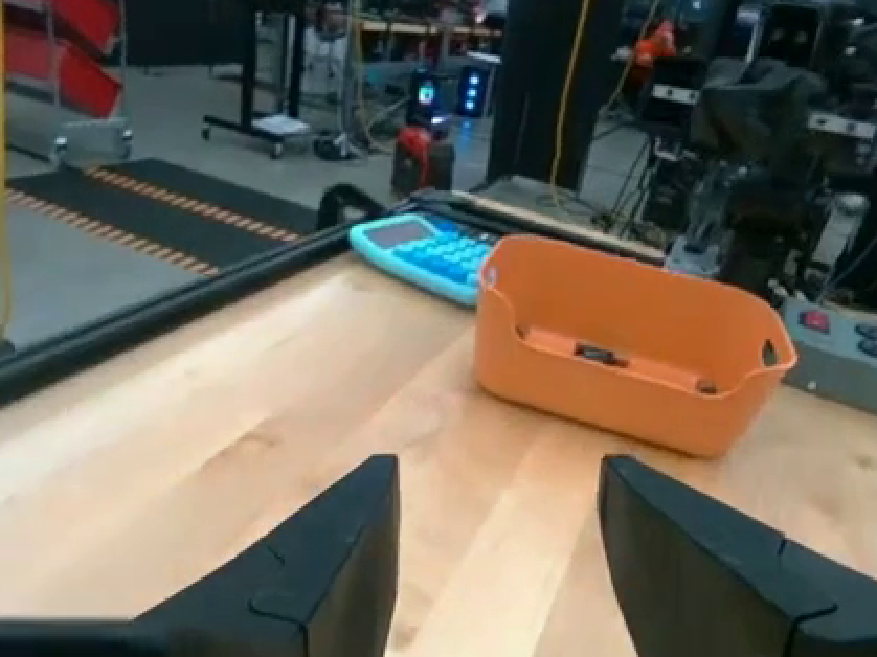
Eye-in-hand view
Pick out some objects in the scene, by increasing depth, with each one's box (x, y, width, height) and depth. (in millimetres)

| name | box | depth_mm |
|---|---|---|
| orange plastic bin | [475, 236, 322, 220] | 535 |
| blue calculator | [350, 213, 144, 95] | 610 |
| black floor mat | [8, 159, 306, 117] | 2874 |

